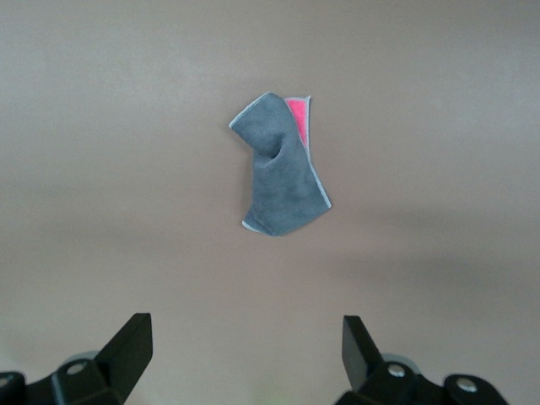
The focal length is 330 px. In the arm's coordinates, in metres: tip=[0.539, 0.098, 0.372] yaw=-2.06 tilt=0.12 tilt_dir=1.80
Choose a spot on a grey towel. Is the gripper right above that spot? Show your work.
Grey towel: at (289, 197)
Spot straight below the gripper: (283, 197)
Error right in the picture ~ 0.010 m
Error up in the picture ~ 0.000 m
Picture right, in the arm's axes = (cos(yaw), sin(yaw)) = (cos(-2.06), sin(-2.06)) = (-0.470, -0.883)
Picture up, in the arm's axes = (-sin(yaw), cos(yaw)) = (0.883, -0.470)
Move = error right * picture right + error up * picture up = 0.010 * (-0.470, -0.883) + 0.000 * (0.883, -0.470) = (-0.005, -0.009) m
Goal = tip + move = (0.539, 0.098) + (-0.005, -0.009) = (0.534, 0.089) m
Length of the move = sqrt((-0.005)**2 + (-0.009)**2) = 0.010 m
Lined up (within 0.02 m)? 0.010 < 0.02, so yes
